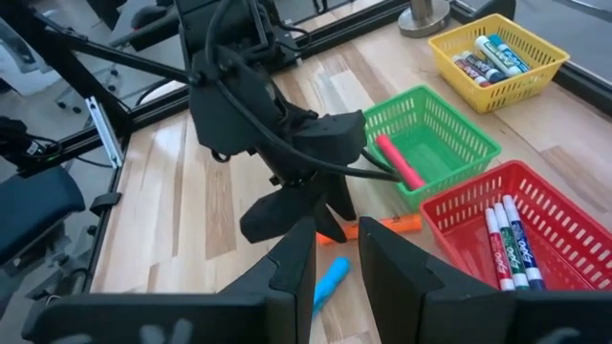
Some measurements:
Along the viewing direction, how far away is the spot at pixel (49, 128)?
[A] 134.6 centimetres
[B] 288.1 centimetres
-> B
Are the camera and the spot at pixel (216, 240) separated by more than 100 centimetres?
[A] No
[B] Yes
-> A
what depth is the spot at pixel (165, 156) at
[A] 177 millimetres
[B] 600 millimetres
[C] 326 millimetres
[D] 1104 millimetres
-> B
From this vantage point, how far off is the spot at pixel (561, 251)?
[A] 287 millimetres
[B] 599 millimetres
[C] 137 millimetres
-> A
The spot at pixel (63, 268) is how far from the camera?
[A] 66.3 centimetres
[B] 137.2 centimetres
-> B
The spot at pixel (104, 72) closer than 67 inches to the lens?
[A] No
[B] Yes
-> A
